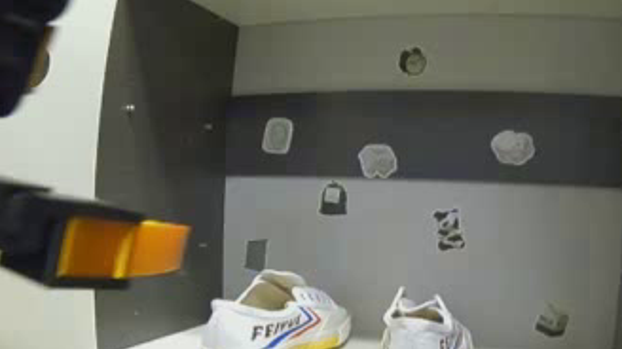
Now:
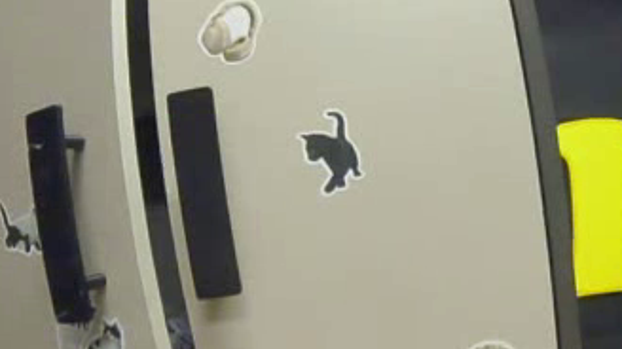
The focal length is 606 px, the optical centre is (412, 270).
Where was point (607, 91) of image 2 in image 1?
out of view
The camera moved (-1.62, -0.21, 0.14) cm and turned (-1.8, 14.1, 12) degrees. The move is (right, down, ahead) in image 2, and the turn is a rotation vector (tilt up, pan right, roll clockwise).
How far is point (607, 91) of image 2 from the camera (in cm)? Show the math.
Match in image 1: out of view, so can't triangulate
Depth by eye ≈ 88.8 cm
